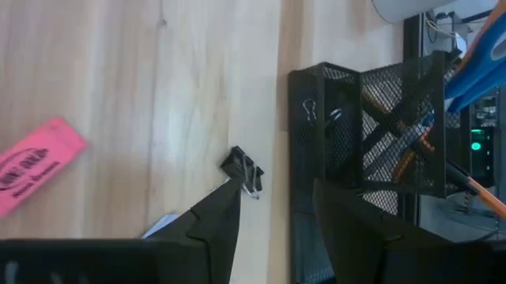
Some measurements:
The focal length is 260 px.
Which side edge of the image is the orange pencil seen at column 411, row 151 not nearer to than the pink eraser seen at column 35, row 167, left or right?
left
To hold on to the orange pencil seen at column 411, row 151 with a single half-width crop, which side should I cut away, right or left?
left
